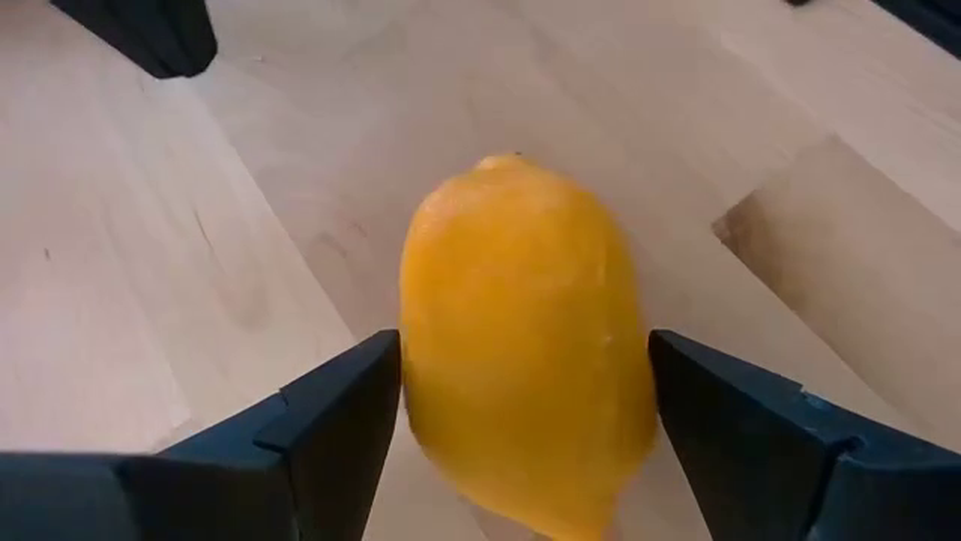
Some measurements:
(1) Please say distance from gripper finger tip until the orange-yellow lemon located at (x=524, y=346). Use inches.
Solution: About 1.1 in.
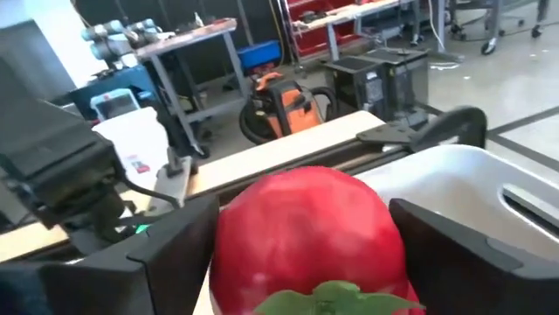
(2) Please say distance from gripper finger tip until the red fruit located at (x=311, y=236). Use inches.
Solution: About 1.2 in.
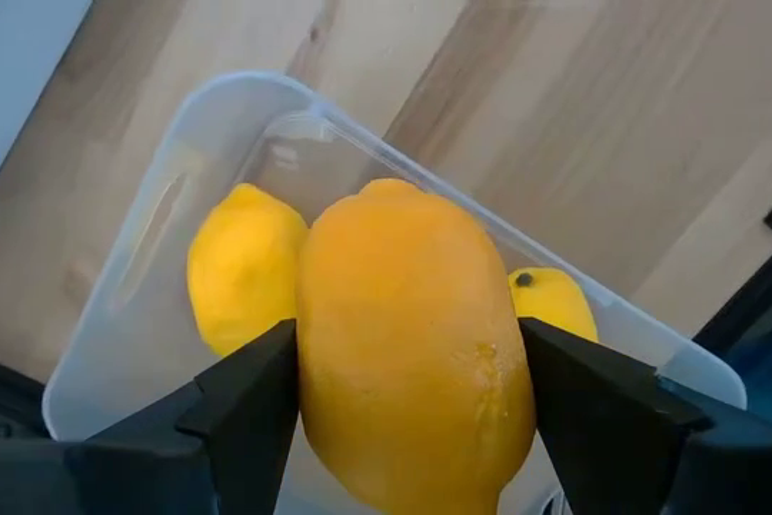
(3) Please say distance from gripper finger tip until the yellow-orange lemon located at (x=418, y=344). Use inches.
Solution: About 1.1 in.
